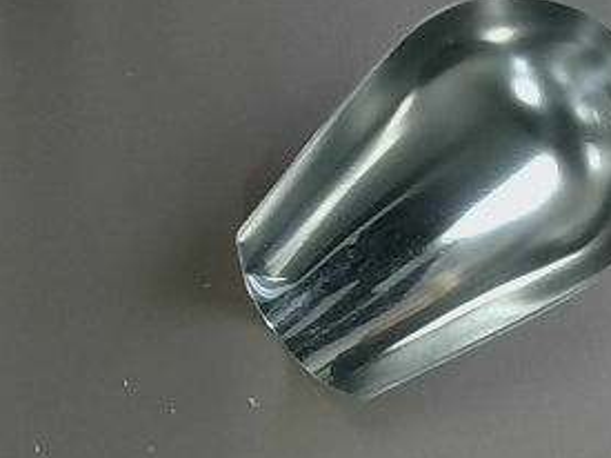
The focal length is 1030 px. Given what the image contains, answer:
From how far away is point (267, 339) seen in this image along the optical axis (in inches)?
13.98

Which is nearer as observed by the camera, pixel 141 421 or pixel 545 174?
pixel 545 174

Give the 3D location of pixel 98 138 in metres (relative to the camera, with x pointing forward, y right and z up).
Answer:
(0.368, -0.070, 0.030)

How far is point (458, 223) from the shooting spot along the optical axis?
32.7 cm

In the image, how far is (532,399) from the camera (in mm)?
344

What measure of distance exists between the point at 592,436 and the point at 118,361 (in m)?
0.165

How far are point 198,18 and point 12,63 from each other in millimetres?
66

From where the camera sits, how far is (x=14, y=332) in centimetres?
36.4

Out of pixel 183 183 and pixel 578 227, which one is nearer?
pixel 578 227

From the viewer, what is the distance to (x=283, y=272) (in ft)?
1.122

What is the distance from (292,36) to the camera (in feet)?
1.194

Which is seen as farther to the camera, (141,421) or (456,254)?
(141,421)

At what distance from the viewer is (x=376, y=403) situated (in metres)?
0.350

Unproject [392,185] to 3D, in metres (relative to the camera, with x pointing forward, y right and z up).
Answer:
(0.330, 0.028, 0.014)

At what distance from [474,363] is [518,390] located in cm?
1.8

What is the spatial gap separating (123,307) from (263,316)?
0.048m

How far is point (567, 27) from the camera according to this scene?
0.312 m

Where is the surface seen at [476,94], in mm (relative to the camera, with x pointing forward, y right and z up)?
(325, 54, 43)

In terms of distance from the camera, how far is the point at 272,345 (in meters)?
0.355

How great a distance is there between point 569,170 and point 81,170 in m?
0.166

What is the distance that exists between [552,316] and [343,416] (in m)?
0.080
